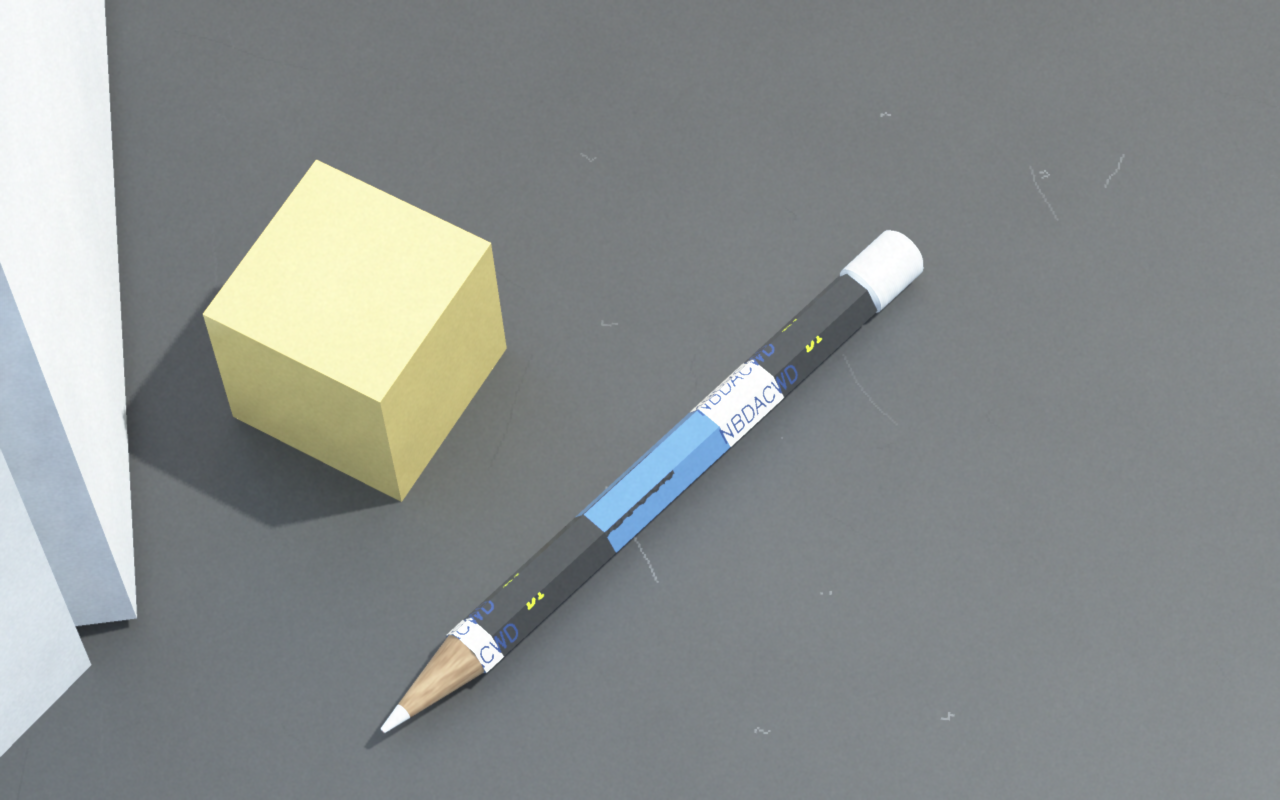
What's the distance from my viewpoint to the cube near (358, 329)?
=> 625mm
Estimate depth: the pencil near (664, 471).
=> 640mm
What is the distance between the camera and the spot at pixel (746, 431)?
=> 649mm
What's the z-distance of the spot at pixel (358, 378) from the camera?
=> 620mm
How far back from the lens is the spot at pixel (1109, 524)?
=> 642mm
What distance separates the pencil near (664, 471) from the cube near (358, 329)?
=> 63mm
